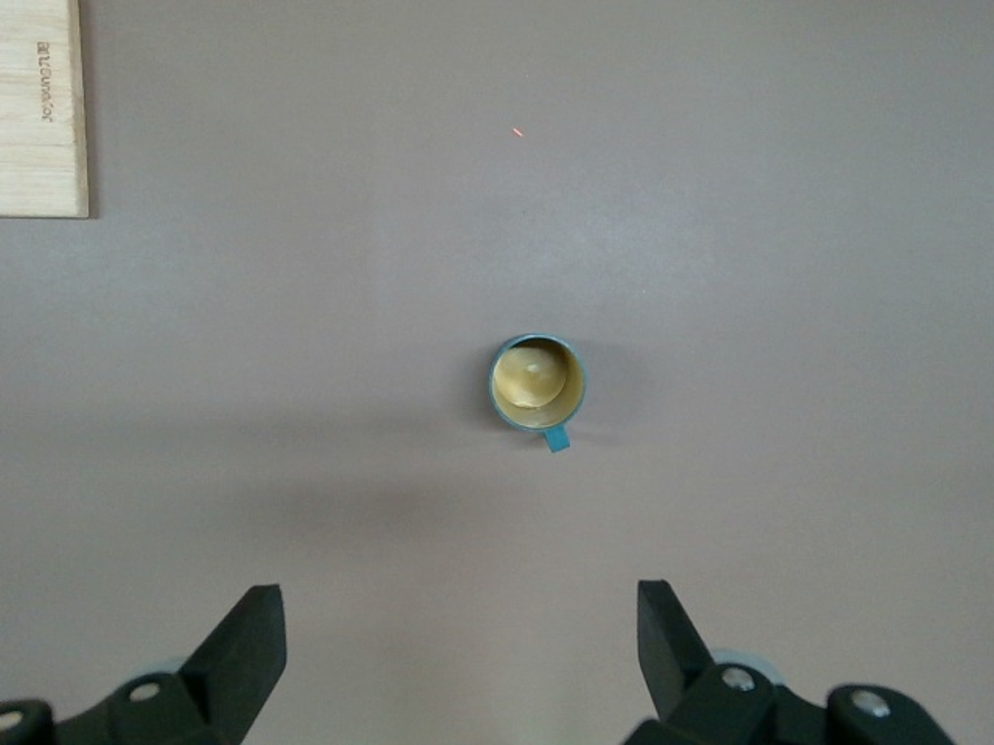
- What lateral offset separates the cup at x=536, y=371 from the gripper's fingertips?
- It's 5.0 cm to the right.
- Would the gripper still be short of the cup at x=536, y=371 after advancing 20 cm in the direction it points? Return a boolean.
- true
